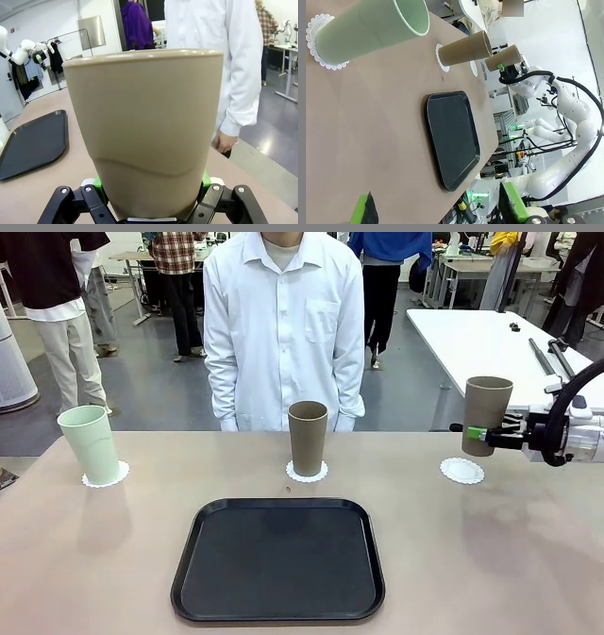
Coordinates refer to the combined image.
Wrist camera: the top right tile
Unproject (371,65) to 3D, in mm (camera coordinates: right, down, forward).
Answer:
(-156, -87, 412)

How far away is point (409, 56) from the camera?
1.823 feet

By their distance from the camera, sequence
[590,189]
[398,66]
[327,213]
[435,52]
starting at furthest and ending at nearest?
1. [590,189]
2. [435,52]
3. [398,66]
4. [327,213]

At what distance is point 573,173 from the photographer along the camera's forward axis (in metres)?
0.989

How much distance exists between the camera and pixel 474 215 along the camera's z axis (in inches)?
39.83

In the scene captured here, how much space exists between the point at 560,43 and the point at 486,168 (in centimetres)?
230.6

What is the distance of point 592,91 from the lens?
331.2 centimetres

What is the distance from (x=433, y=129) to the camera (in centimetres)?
59.1

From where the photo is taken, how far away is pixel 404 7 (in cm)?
30.3

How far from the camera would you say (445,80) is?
0.737 metres

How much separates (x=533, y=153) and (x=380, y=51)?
2627mm

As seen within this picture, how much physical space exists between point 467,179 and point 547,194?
0.467m

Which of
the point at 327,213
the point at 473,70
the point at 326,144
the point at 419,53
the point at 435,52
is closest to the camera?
the point at 327,213

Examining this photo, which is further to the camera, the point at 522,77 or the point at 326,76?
the point at 522,77

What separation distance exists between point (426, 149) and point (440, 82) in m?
0.240

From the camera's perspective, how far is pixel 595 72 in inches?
130.85

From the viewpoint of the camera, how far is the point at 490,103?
1262 millimetres

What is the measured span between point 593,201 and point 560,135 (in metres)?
2.197

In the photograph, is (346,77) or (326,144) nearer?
(326,144)

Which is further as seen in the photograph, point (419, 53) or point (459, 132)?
point (459, 132)

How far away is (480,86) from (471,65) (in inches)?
4.67

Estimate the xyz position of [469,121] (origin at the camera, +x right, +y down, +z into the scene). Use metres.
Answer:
(0.056, 0.035, 0.870)

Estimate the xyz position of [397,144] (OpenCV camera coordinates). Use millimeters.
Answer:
(-111, 64, 444)
